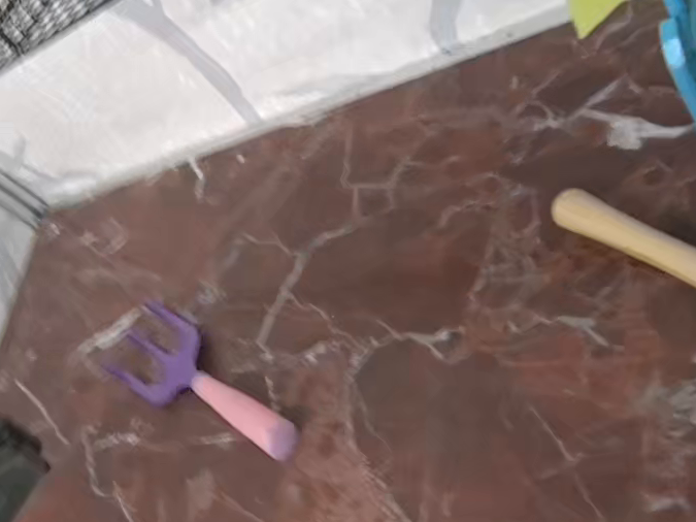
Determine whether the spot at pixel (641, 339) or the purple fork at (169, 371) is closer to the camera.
The spot at pixel (641, 339)
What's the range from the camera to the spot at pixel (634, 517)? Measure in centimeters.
~39.0 cm
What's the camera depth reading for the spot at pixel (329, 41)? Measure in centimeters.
~62.6 cm
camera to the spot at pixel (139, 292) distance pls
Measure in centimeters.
~66.8 cm
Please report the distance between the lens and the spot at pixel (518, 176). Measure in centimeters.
~50.6 cm
